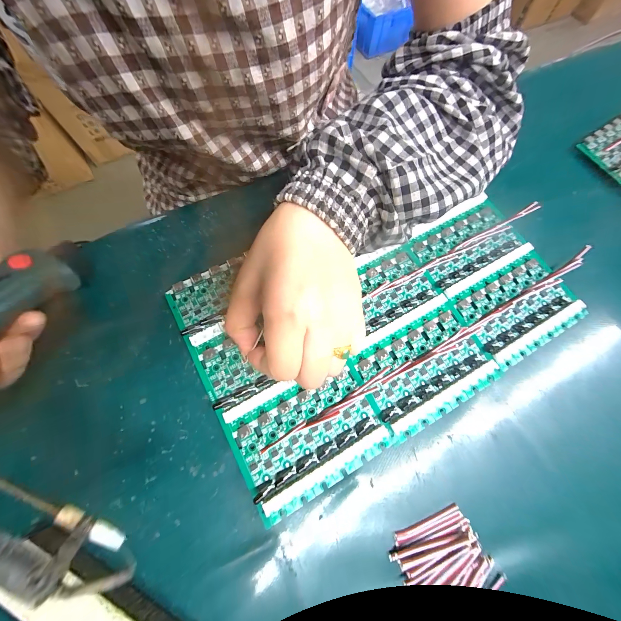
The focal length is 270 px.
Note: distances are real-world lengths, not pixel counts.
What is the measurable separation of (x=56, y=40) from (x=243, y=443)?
26.1 centimetres

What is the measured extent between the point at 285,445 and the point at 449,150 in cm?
25.2

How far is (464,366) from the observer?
0.209 m

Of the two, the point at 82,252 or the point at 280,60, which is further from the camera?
the point at 82,252

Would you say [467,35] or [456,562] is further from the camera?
[467,35]

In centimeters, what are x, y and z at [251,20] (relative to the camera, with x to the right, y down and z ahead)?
(-3.4, -16.8, 15.4)

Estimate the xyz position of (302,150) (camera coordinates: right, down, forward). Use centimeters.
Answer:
(-0.6, -11.0, 18.4)

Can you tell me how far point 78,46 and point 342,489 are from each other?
1.018 ft

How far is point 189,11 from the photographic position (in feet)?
0.496

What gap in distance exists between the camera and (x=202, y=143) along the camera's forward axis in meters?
0.208

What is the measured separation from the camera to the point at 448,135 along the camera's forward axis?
207mm

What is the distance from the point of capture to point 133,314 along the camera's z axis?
0.219 metres

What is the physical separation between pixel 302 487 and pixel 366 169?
0.211 metres

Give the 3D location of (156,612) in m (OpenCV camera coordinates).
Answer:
(-0.090, 0.176, 0.155)

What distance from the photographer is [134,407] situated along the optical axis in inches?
7.76

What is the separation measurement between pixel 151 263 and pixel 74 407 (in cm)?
12.2

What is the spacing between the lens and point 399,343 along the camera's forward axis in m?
0.214

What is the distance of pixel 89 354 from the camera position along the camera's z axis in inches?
8.15

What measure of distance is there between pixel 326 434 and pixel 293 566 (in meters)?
0.081

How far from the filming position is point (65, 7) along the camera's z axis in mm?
138
